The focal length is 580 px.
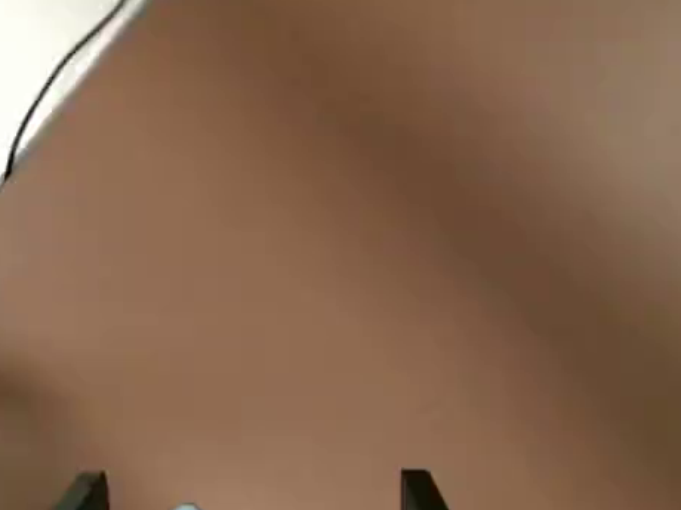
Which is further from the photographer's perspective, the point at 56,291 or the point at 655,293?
the point at 56,291

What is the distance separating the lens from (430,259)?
1.530ft

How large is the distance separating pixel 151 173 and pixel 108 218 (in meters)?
0.05

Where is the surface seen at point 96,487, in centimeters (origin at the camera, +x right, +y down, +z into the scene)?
(-5.8, 5.5, 12.9)

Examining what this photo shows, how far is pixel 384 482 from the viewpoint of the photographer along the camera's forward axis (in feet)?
1.53

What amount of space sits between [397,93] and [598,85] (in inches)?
5.97

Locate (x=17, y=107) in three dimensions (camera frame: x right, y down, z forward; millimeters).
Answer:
(-287, -132, 489)

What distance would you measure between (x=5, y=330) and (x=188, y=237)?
0.633 ft

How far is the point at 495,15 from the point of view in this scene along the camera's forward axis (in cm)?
46.4

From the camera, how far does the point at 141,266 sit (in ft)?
1.58

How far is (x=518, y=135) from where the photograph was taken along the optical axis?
463 mm

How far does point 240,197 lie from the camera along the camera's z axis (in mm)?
476

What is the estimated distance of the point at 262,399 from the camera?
0.47m

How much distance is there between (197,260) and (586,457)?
350 mm

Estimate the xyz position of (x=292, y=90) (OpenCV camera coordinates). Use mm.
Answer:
(-40, -134, 473)

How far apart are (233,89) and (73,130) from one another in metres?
0.15

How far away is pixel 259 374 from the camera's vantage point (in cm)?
47.4

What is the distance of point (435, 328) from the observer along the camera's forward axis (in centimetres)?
46.6

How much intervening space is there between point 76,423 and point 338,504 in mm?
241

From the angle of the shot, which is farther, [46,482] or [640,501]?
[46,482]
